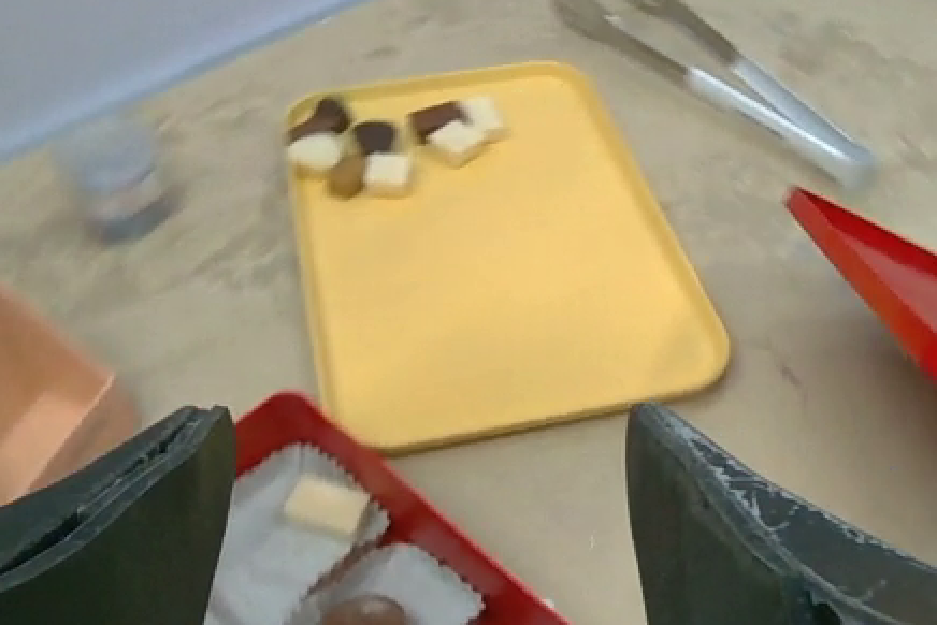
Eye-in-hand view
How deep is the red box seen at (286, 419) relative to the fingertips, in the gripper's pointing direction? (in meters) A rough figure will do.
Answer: 0.16 m.
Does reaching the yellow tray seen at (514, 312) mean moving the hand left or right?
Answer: Right.
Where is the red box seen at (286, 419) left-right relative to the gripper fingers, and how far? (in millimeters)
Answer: Left by 78 mm.
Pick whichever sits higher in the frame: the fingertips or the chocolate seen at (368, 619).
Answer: The fingertips.
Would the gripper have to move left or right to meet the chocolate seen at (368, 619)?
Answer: Left.
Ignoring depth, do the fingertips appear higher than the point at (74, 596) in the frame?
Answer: Yes.
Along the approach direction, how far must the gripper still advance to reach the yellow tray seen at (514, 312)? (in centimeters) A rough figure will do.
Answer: 26 cm.
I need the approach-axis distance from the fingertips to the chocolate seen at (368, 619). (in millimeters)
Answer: 73 mm.
